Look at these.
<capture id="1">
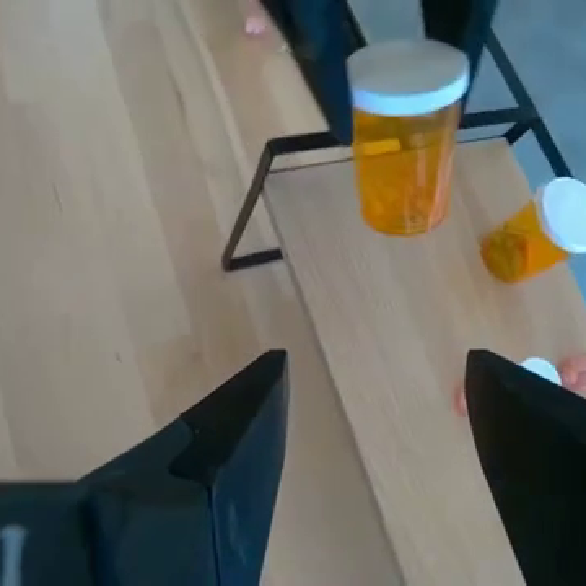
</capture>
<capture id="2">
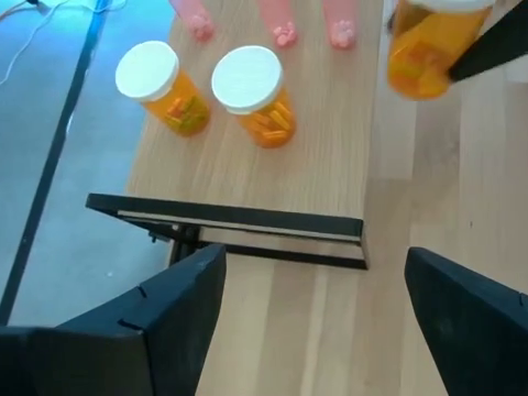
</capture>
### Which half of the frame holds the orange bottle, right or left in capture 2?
right

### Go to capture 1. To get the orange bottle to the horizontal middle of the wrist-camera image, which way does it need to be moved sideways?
left

